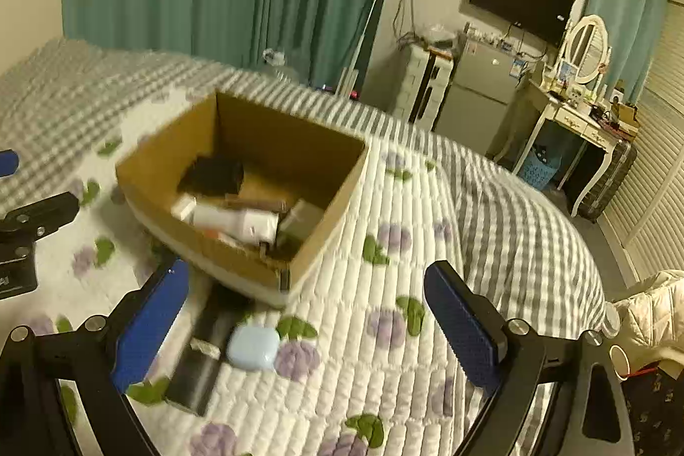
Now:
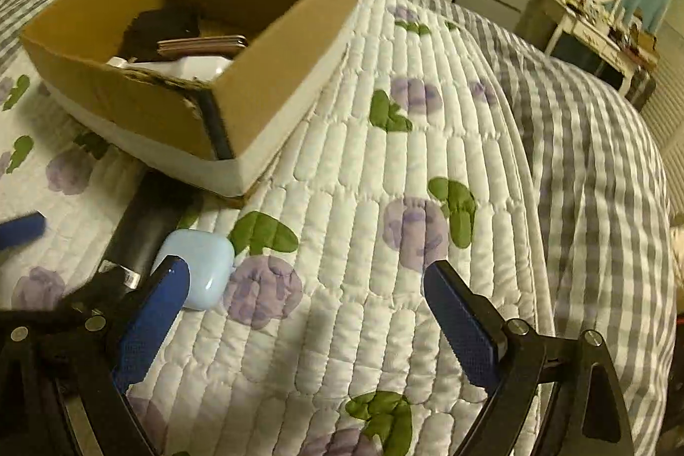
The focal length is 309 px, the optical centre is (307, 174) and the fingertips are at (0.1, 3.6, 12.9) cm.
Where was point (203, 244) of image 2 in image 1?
[262, 334]
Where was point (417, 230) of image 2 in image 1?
[387, 327]
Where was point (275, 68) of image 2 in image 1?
[314, 245]
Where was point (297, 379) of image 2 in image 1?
[316, 407]
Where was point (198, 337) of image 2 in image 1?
[258, 386]
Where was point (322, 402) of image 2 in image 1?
[331, 420]
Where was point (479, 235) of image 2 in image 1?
[425, 330]
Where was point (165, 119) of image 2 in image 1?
[249, 269]
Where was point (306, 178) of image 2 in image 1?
[322, 296]
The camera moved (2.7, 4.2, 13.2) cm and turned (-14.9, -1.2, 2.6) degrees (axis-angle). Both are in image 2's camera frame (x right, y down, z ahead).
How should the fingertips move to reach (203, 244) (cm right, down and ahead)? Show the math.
In image 1: (262, 334)
Lens distortion: large, but it has little effect on this depth
With the camera's turn undone = (262, 334) rotated by (14.9, 1.2, -2.6) degrees = (277, 244)
Disparity in x = 277 - 203 = 74 px
Pixels from centre = 277 - 307 = -30 px
Depth = (focal length * move right - pixels from centre * move ahead) / disparity = (309 * 2.7 - (-30) * 13.2) / 74 = (834.3 - (-396)) / 74 = 1230.3 / 74 = 16.6 cm
Right of the camera: about -6.0 cm
Down from the camera: about 4.0 cm
Offset = (right, down, depth) - fingertips = (-6.0, 4.0, 16.6) - (0.1, 3.6, 12.9) = (-6.1, 0.4, 3.7) cm
Between the fingers? no
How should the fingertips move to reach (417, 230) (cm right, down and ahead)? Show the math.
In image 1: (387, 327)
Lens distortion: too large to triangulate
Depth by eye: about 17.1 cm
Right of the camera: about 6.4 cm
Down from the camera: about 3.3 cm
Offset = (right, down, depth) - fingertips = (6.4, 3.3, 17.1) - (0.1, 3.6, 12.9) = (6.3, -0.3, 4.2) cm
Between the fingers? no
